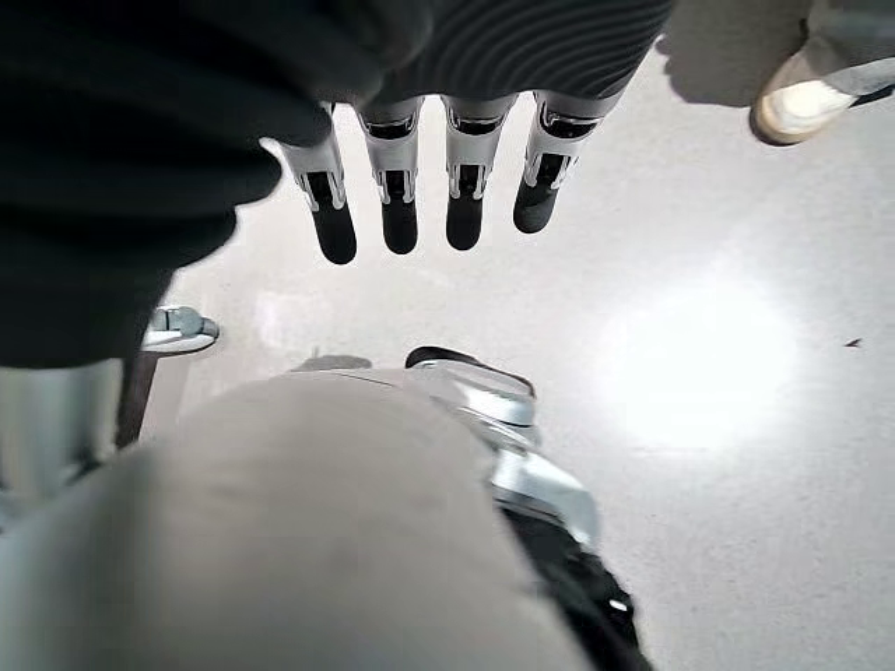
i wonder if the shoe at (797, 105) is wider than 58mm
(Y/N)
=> Y
